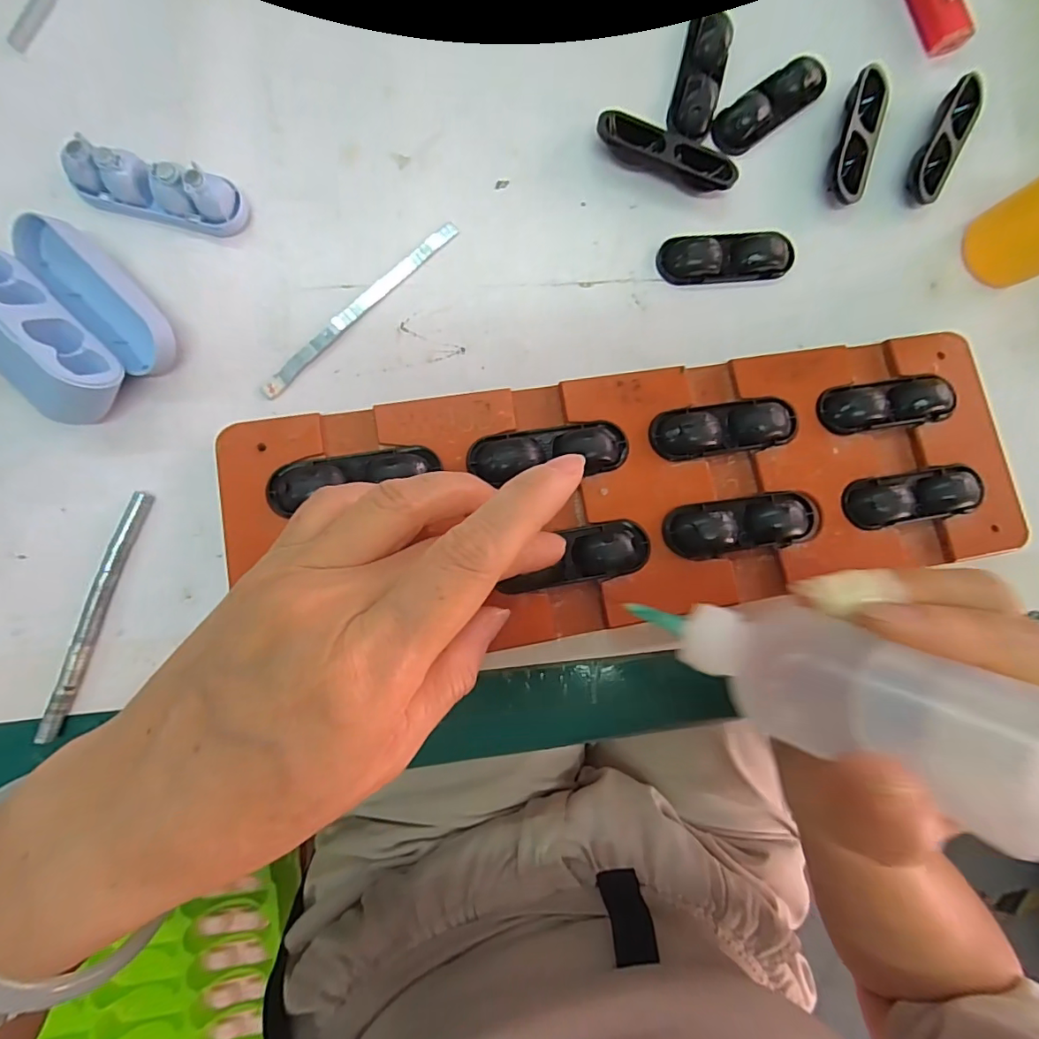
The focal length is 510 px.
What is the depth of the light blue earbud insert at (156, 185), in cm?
19.1
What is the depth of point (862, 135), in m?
0.225
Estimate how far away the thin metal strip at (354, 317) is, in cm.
20.6
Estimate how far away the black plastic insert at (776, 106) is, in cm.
22.8
